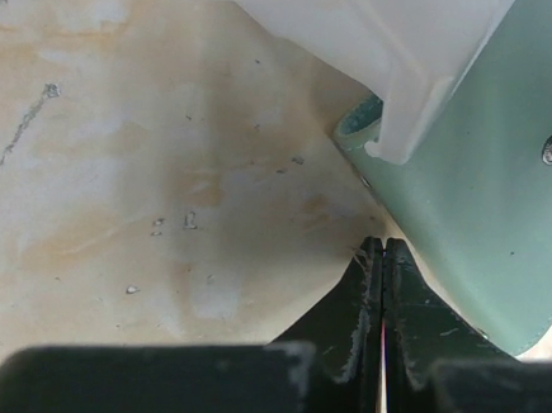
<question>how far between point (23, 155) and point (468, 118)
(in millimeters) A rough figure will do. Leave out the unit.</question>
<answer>98</answer>
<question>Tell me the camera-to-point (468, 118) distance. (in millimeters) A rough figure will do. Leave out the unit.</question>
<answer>132</answer>
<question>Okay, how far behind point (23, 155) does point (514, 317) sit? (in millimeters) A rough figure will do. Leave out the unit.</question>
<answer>53</answer>
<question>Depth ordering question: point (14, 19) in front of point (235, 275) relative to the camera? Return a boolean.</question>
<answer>True</answer>
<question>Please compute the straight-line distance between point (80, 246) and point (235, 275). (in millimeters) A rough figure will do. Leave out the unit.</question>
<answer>35</answer>
